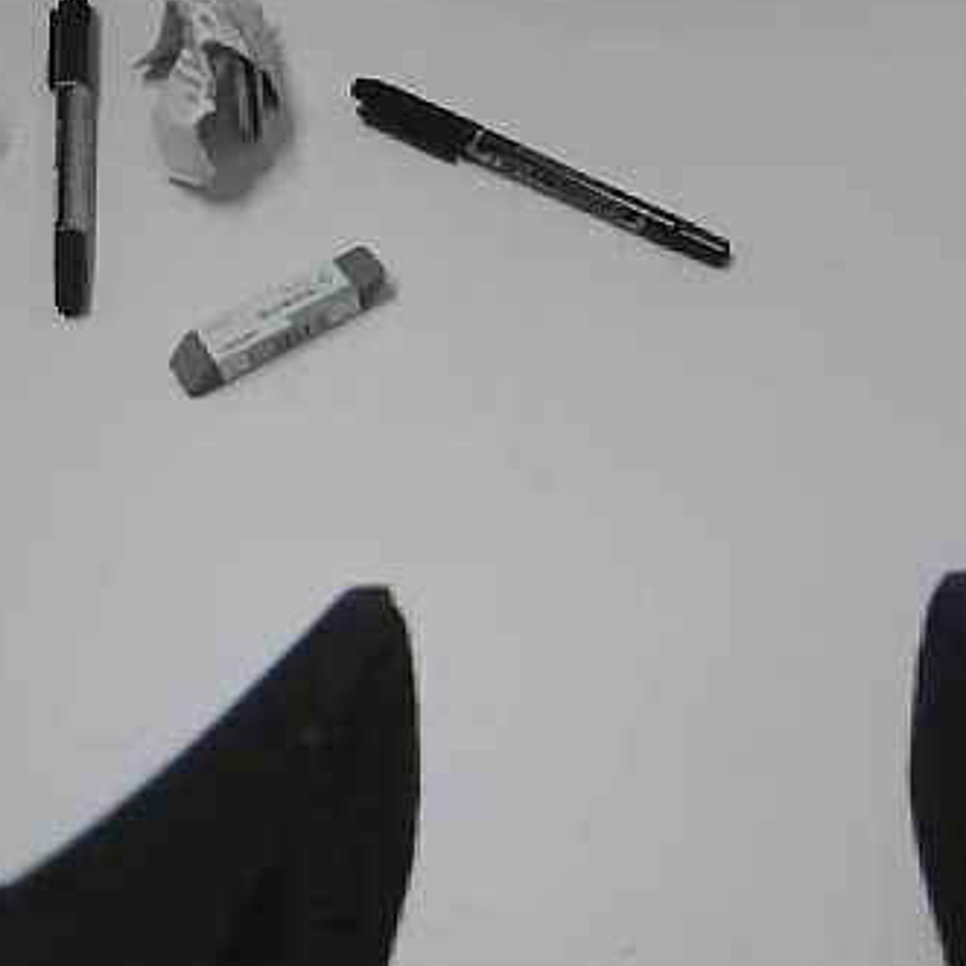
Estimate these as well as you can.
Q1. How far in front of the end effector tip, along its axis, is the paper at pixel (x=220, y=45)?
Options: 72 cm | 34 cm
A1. 34 cm

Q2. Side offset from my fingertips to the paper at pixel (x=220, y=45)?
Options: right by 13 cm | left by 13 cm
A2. left by 13 cm

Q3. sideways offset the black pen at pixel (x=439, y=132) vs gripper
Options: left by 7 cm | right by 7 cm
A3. left by 7 cm

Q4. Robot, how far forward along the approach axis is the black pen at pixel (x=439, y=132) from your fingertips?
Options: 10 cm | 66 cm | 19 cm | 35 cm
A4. 35 cm

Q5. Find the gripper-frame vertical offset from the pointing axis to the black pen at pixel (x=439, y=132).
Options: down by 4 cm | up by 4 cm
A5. down by 4 cm

